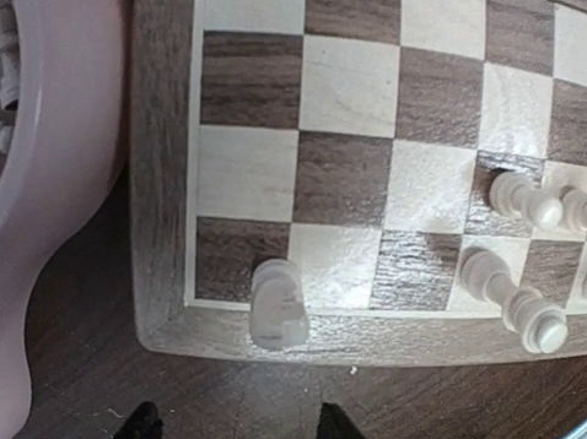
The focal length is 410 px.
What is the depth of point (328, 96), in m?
0.121
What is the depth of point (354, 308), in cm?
13.8
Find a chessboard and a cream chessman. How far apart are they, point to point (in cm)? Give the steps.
Chessboard: pixel (372, 87), depth ~ 12.0 cm
Cream chessman: pixel (276, 304), depth ~ 11.0 cm
Gap in the image plane ~ 7.1 cm
Depth gap = 12.0 - 11.0 = 1.0 cm
Straight-line distance = sqrt(gap in the image plane**2 + depth gap**2) = sqrt(7.1**2 + 1.0**2) = 7.2 cm
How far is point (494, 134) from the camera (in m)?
0.120
